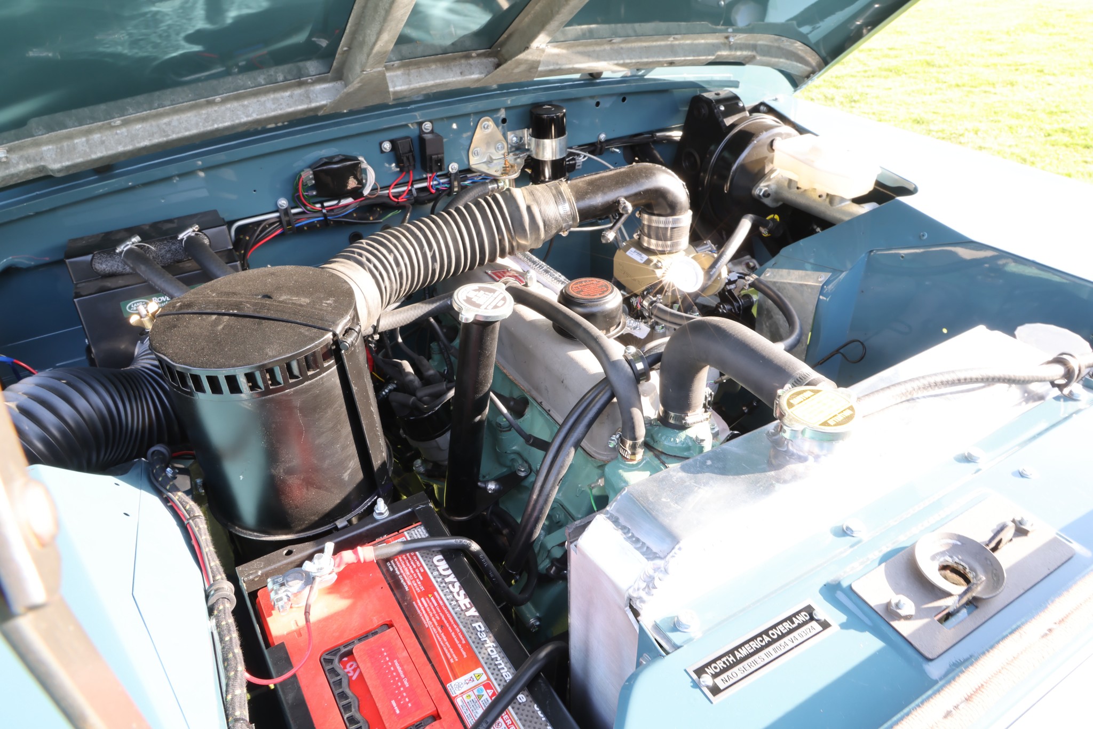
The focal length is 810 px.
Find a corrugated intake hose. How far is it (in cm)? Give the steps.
Pixel: (451, 243)
Endpoints: (349, 282), (572, 199)
Apparent size = √((572 - 349)² + (282 - 199)²) = 238 px
Real size ≈ 26.9 cm
Depth = focal length × real size / apparent size = 810 × 26.9 / 238 = 91.6 cm
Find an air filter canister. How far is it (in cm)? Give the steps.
Pixel: (276, 399)
Endpoints: (236, 275), (317, 532)
Apparent size = √((317 - 236)² + (532 - 275)²) = 269 px
Real size ≈ 24.4 cm
Depth = focal length × real size / apparent size = 810 × 24.4 / 269 = 73.5 cm
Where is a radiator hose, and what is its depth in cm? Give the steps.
Pixel: (727, 358)
Endpoints: (662, 376), (830, 380)
Apparent size = √((830 - 662)² + (380 - 376)²) = 168 px
Real size ≈ 15.1 cm
Depth = focal length × real size / apparent size = 810 × 15.1 / 168 = 72.8 cm
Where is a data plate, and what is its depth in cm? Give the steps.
Pixel: (758, 651)
Endpoints: (698, 684), (822, 616)
Apparent size = √((822 - 698)² + (684 - 616)²) = 141 px
Real size ≈ 9.5 cm
Depth = focal length × real size / apparent size = 810 × 9.5 / 141 = 54.6 cm
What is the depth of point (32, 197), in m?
0.947
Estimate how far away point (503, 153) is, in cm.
123.9
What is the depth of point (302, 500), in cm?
77.7
